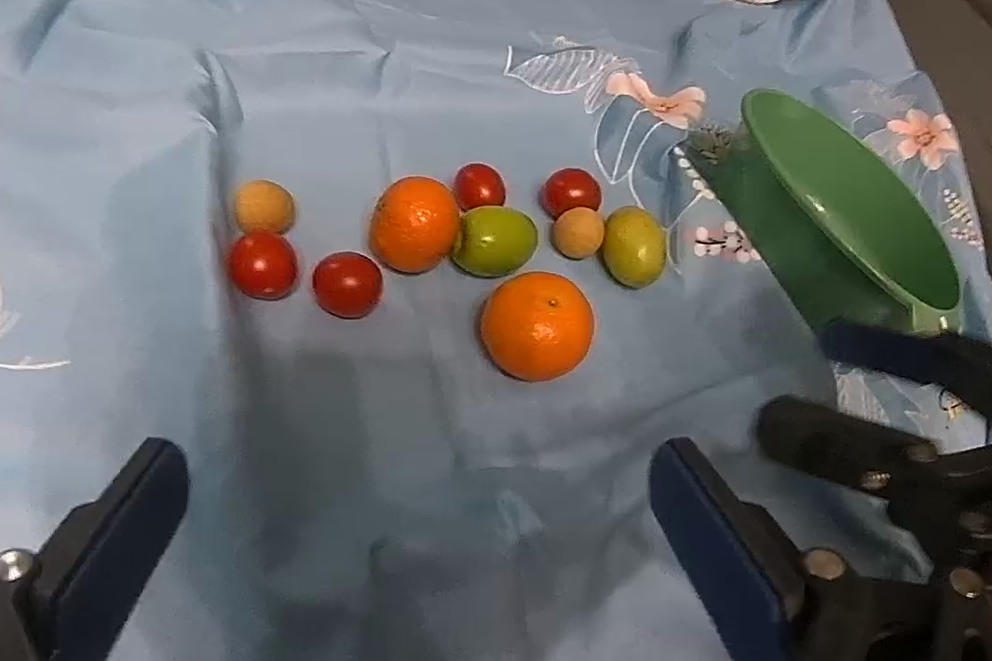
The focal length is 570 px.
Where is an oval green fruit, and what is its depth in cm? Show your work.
Location: (496, 240)
Opposite edges: (488, 276), (505, 207)
Size in pixels = √((505 - 488)² + (276 - 207)²) = 71 px
Real size ≈ 3.3 cm
Depth = focal length × real size / size in pixels = 570 × 3.3 / 71 = 26.5 cm
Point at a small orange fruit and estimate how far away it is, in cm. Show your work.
Location: (536, 324)
Opposite edges: (487, 351), (588, 301)
Size in pixels = √((588 - 487)² + (351 - 301)²) = 113 px
Real size ≈ 4.6 cm
Depth = focal length × real size / size in pixels = 570 × 4.6 / 113 = 23.2 cm
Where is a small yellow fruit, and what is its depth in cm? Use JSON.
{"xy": [263, 207], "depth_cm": 24.3}
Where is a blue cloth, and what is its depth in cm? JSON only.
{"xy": [438, 643], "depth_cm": 14.3}
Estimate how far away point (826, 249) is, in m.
0.245
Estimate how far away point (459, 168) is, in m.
0.294
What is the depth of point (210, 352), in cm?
18.3
